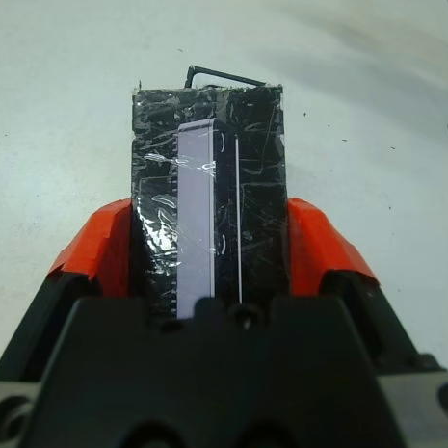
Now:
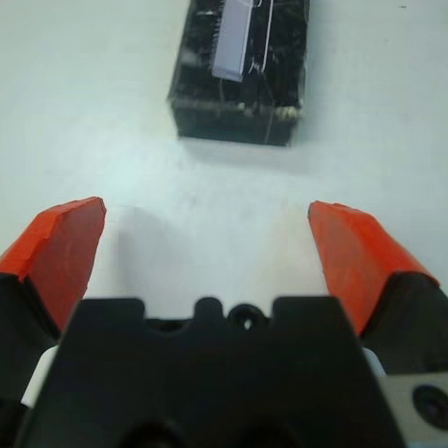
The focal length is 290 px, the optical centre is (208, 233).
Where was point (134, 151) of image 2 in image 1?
hidden
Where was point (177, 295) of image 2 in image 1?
hidden
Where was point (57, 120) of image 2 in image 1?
[8, 227]
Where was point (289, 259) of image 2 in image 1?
hidden
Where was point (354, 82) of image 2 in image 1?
hidden
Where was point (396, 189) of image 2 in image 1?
hidden
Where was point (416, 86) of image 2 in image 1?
[352, 216]
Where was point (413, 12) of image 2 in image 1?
[349, 145]
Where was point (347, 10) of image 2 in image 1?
[296, 138]
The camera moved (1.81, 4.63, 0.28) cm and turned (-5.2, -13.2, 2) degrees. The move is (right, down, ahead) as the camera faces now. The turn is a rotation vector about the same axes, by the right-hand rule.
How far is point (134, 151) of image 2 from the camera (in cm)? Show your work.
Same point in image 1: hidden, so can't triangulate
Estimated depth ≈ 14.6 cm
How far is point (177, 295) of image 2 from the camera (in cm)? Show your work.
Same point in image 1: hidden, so can't triangulate
Estimated depth ≈ 12.3 cm
